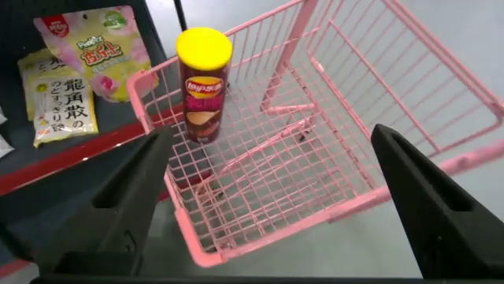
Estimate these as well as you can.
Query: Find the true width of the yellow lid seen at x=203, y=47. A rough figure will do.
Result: approx. 68 millimeters
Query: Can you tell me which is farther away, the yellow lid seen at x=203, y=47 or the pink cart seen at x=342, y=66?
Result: the pink cart
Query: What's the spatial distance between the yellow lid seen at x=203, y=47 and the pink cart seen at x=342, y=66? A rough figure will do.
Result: approx. 1164 millimeters
